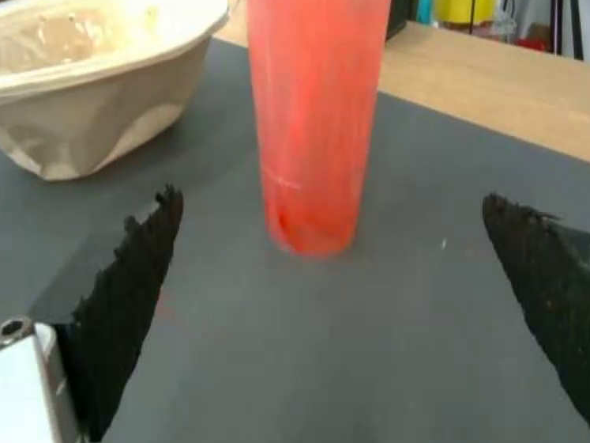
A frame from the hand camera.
**Question:** Pixel [407, 25] or pixel [255, 429], which one's closer? Return JSON.
**Answer:** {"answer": "pixel [255, 429]"}

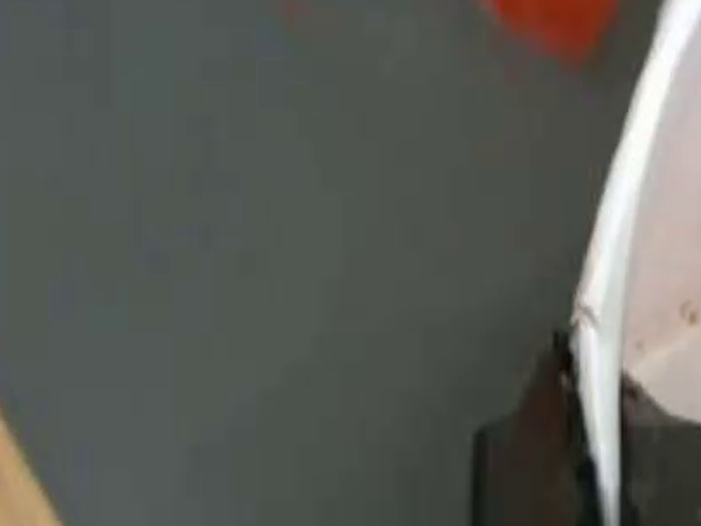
**Question:** Pixel [508, 81] or pixel [6, 502], which one's closer? Return JSON.
**Answer:** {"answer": "pixel [6, 502]"}

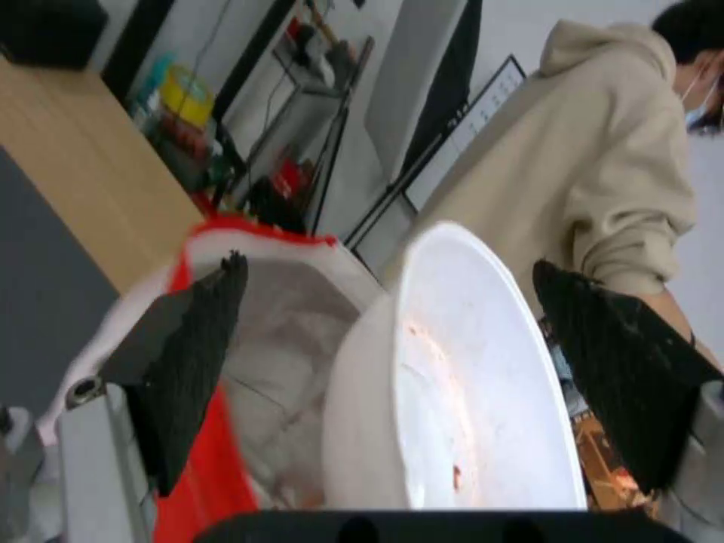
**Question:** Pixel [44, 382] or pixel [391, 135], which one's closer? Return JSON.
**Answer:** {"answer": "pixel [44, 382]"}

